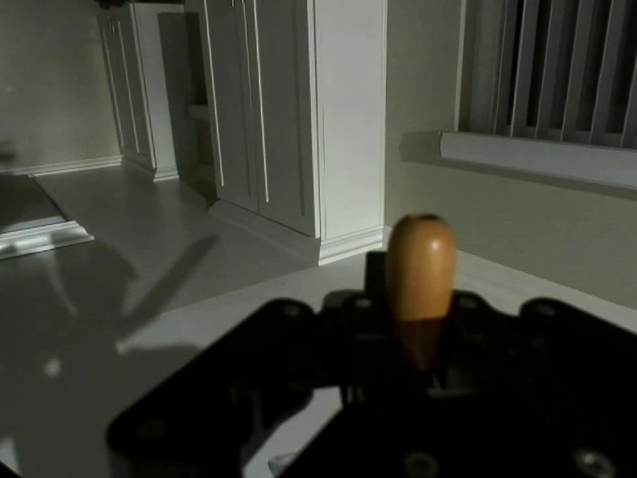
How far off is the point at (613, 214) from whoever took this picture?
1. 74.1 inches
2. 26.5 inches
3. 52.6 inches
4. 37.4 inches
3.
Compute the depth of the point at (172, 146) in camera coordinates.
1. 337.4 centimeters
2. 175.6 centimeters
1.
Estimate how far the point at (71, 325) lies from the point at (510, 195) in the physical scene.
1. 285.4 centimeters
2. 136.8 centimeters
2.
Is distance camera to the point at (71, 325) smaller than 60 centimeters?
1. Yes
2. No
2.
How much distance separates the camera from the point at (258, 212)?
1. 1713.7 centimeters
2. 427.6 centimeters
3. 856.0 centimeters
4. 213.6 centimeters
4.
